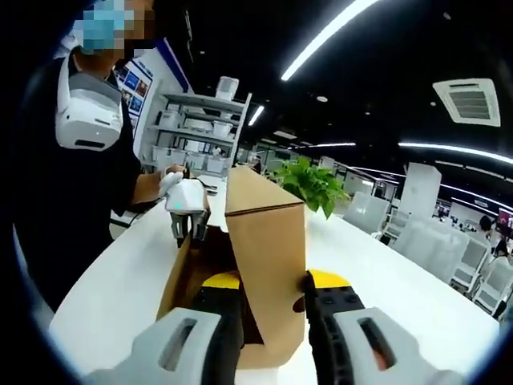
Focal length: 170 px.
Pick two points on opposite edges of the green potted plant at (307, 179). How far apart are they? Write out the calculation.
True size: about 30.7 cm
Edges: (284, 161), (336, 202)
Size in the image = sqrt((336 - 284)^2 + (202 - 161)^2) = 66 px
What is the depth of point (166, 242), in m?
0.387
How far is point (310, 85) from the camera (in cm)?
256.8
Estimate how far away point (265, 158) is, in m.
4.857
